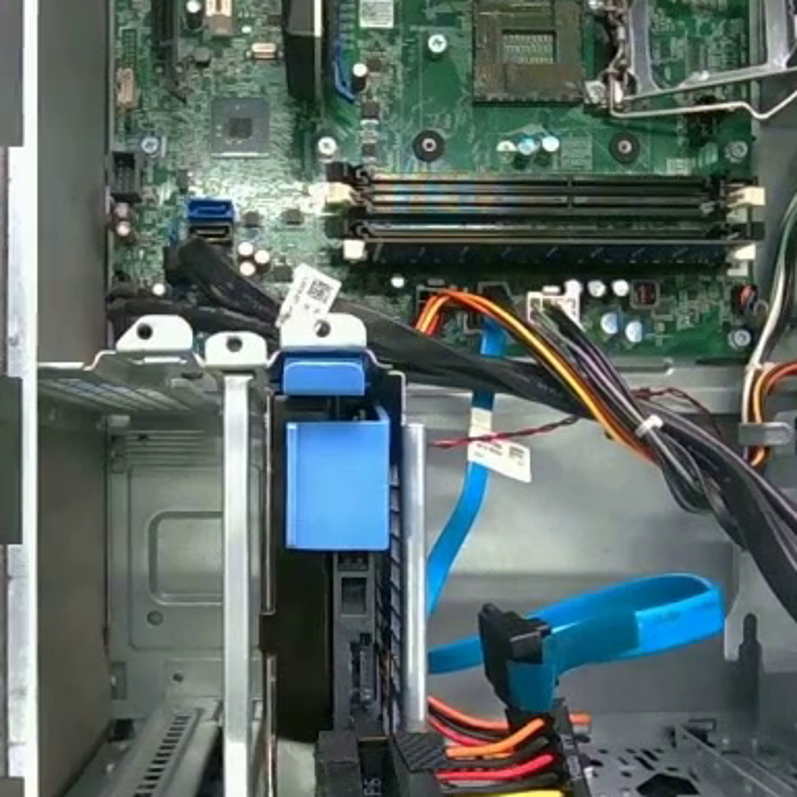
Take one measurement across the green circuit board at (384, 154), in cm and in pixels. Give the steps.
Actual size ≈ 23.6 cm
Edges: (127, 154), (754, 154)
Size in the image = 754 − 127 = 627 px
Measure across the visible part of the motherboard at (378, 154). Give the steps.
Actual size ≈ 24.2 cm
Edges: (112, 154), (754, 154)
Size in the image = 754 − 112 = 642 px
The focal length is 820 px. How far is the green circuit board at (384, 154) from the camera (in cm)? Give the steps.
Depth = focal length × actual size / size in the image = 820 × 23.6 / 627 = 30.9 cm
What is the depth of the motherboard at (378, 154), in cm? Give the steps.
Depth = focal length × actual size / size in the image = 820 × 24.2 / 642 = 30.9 cm
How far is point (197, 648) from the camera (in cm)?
32.6
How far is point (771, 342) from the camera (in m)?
0.301
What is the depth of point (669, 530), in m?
0.329
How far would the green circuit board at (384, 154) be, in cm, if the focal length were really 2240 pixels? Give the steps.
Depth = focal length × actual size / size in the image = 2240 × 23.6 / 627 = 84.3 cm
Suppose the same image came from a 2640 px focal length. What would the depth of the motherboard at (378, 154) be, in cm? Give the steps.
Depth = focal length × actual size / size in the image = 2640 × 24.2 / 642 = 99.5 cm
